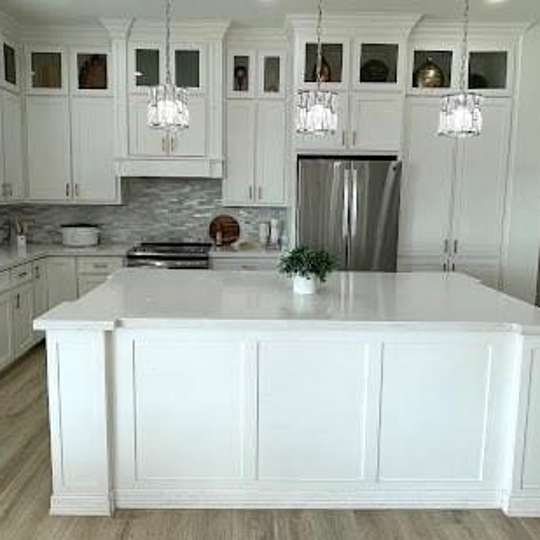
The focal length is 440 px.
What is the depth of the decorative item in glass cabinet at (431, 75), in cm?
390.8
